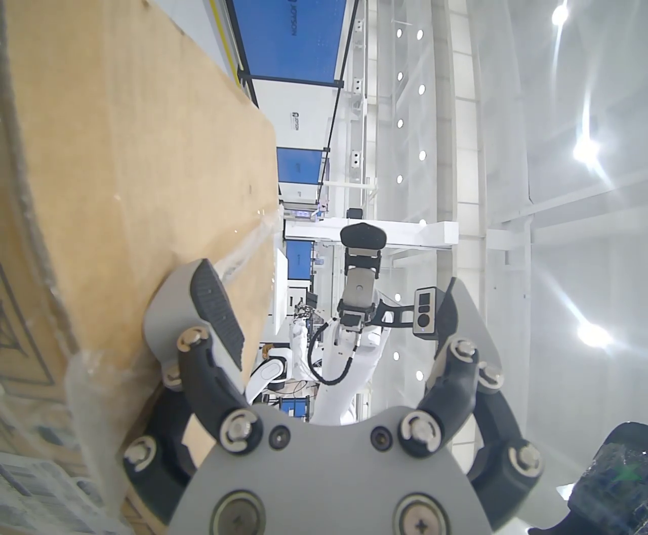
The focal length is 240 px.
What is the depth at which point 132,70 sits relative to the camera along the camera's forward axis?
6.2cm

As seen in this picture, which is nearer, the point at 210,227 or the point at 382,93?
the point at 210,227

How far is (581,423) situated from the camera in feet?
10.546

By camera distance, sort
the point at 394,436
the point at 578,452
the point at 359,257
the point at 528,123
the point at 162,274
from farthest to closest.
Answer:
the point at 528,123 > the point at 578,452 > the point at 359,257 > the point at 162,274 > the point at 394,436

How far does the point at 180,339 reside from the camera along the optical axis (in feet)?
0.239

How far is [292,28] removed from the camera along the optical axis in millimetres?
1983

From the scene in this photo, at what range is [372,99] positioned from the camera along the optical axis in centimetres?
675.2

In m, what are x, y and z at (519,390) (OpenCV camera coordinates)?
(3.509, 2.325, 4.317)

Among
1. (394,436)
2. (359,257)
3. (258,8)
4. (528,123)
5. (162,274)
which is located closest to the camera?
(394,436)

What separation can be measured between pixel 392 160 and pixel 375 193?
1054mm

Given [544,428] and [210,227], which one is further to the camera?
[544,428]

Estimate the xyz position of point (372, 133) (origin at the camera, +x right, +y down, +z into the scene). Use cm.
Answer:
(116.2, -382.5, 685.3)

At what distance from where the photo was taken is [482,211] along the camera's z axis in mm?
5172

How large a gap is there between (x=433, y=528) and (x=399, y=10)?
382.87 inches

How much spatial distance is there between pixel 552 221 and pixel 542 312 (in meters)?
1.604

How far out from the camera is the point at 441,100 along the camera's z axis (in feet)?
18.100

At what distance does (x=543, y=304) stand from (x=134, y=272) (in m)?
5.533

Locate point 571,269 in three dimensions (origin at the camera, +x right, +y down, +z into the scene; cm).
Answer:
(384.7, 4.8, 366.4)

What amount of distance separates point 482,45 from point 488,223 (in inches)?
157.79

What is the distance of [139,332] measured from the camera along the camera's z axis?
0.238 ft

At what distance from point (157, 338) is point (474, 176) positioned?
633.1 cm

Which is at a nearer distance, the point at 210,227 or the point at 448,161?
the point at 210,227

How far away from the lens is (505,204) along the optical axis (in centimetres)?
476.5
